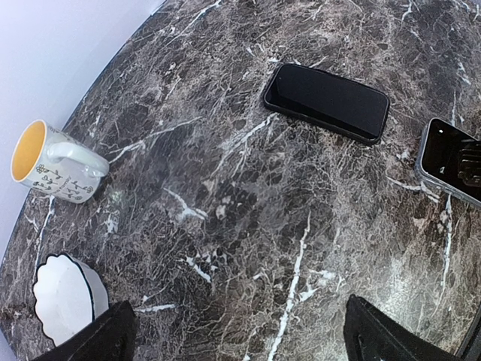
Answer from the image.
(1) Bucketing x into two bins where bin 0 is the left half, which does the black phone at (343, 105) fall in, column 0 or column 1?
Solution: column 1
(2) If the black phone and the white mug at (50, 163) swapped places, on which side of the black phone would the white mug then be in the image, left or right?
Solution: right
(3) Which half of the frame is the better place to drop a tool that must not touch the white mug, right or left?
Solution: right
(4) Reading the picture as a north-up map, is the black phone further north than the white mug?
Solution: yes
